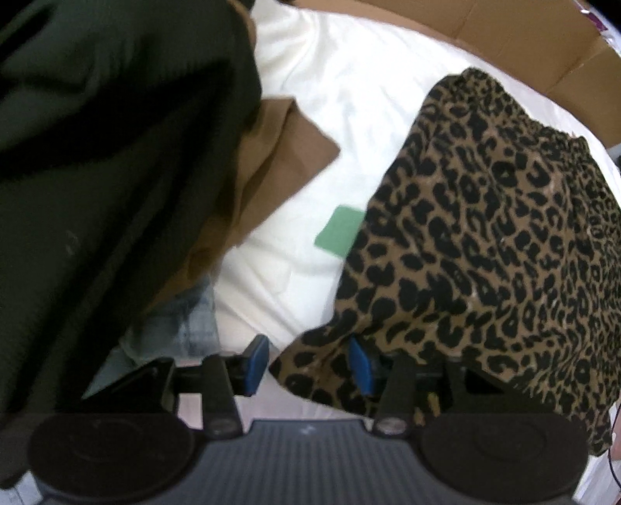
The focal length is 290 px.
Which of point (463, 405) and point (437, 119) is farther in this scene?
point (437, 119)

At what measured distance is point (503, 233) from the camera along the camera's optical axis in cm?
20.5

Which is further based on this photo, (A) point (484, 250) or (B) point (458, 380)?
(A) point (484, 250)

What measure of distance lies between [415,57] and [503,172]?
0.605 ft

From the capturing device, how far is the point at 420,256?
0.590ft

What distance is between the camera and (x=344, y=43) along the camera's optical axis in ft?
0.816

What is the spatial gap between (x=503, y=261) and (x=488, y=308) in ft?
0.147

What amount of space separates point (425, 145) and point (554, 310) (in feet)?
0.628

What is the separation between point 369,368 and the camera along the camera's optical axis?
0.096 meters

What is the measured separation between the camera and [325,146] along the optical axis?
0.196 m

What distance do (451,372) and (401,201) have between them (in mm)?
137

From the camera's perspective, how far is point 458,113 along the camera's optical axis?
0.738 feet

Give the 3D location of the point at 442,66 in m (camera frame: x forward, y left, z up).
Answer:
(0.274, -0.164, 0.253)

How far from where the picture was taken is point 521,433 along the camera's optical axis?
44 mm

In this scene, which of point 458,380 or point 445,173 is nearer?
point 458,380

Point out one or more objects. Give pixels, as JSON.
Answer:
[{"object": "tan cloth", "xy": [280, 155]}]

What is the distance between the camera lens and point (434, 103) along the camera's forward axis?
0.219 meters

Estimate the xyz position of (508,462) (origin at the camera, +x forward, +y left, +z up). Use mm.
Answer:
(37, -39, -39)
